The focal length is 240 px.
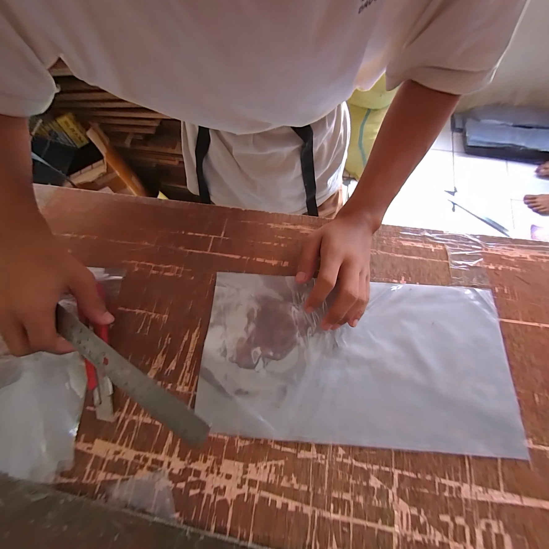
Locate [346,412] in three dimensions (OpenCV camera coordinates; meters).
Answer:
(0.082, 0.157, 0.275)

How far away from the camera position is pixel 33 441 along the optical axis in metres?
0.27

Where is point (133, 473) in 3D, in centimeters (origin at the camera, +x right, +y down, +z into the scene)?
(-15.6, 22.1, 26.8)

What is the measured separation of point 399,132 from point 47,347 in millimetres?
479

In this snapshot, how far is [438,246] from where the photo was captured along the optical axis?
0.35 meters

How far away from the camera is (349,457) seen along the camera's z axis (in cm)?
26.5

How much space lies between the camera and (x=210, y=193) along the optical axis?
0.56 meters

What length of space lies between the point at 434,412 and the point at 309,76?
391mm

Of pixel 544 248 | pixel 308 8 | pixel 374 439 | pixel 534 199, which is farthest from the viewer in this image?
pixel 534 199

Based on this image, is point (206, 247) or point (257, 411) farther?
point (206, 247)

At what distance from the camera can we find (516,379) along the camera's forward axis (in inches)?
11.18

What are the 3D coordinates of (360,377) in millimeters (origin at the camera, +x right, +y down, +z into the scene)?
(101, 122, 285)

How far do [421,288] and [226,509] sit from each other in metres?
0.34

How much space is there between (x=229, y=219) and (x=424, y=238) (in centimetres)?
29.2

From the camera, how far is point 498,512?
9.67 inches

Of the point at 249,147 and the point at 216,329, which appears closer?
the point at 216,329

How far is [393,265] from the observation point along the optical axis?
34.1 cm

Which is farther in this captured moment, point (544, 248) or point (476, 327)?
point (544, 248)

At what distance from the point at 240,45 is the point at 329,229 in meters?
0.20

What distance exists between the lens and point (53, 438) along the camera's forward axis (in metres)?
0.27

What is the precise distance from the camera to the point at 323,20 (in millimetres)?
206

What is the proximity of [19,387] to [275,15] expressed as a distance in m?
0.47

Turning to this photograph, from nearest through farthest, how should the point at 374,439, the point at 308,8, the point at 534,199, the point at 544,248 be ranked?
the point at 308,8 → the point at 374,439 → the point at 544,248 → the point at 534,199
